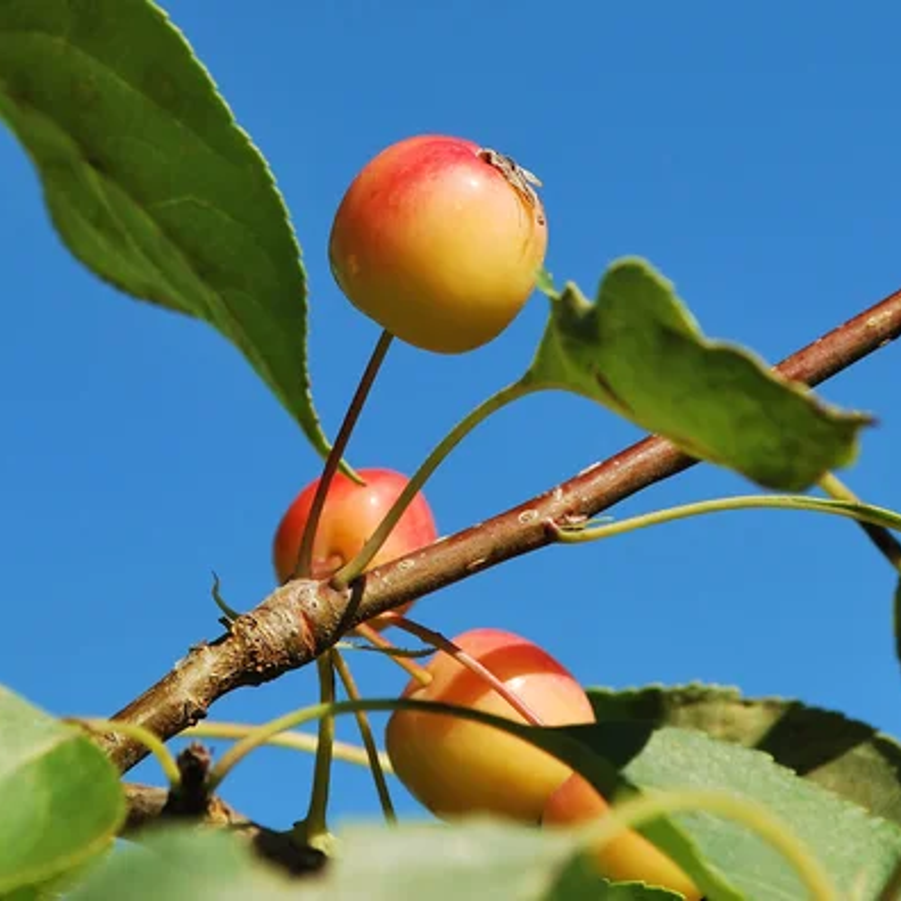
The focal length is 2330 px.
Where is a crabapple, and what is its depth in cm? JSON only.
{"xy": [440, 242], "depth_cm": 27.8}
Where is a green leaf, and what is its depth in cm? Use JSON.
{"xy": [685, 383], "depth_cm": 22.5}
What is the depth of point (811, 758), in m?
0.309
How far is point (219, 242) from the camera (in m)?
0.266
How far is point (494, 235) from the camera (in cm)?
27.8
